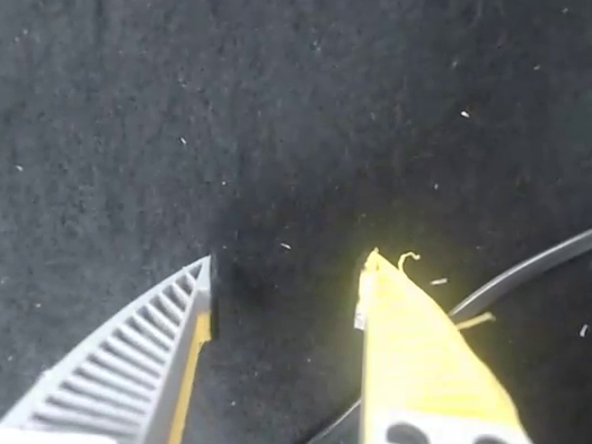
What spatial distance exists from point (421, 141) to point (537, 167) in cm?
2.8

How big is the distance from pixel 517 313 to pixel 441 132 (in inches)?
1.90

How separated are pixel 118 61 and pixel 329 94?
0.050 m

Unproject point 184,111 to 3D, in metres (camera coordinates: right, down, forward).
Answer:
(-0.027, -0.026, 0.120)

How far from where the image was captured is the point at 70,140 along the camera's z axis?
121 millimetres

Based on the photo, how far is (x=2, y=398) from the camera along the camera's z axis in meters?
0.131

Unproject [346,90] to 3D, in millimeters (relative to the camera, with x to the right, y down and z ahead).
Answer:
(12, -31, 120)

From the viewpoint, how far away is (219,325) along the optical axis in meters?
0.129

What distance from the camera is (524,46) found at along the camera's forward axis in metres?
0.120

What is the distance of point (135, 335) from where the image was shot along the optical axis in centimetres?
9.5

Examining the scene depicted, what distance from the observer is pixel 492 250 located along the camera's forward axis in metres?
0.127

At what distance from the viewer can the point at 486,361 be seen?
132 mm

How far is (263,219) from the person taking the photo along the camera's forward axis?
125 millimetres

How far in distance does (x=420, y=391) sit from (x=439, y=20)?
8.2 cm
